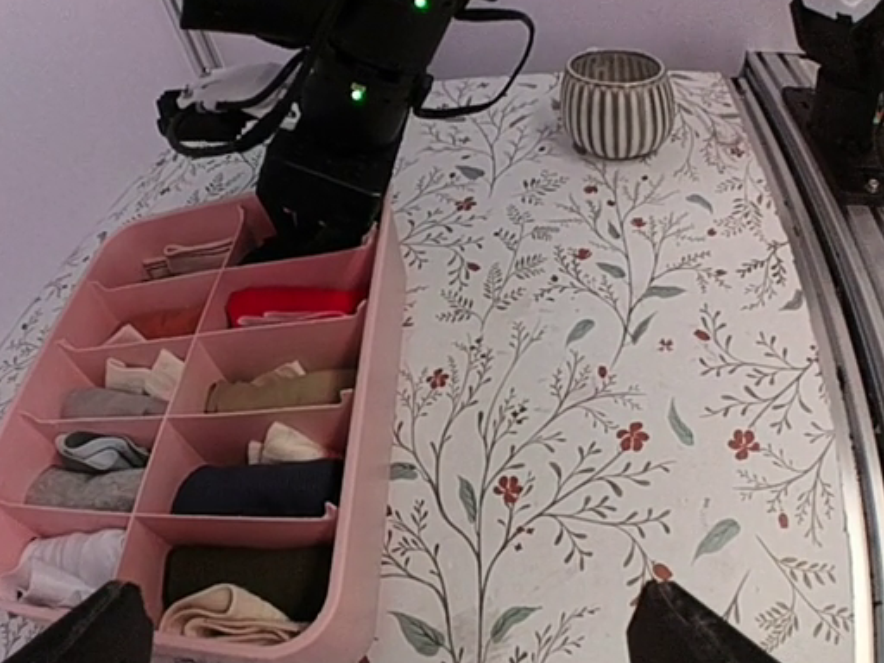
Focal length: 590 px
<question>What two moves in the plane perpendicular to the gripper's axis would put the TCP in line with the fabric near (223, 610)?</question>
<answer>Left: 7 cm, then down: 12 cm.</answer>
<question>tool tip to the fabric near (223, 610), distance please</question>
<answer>16 cm.</answer>
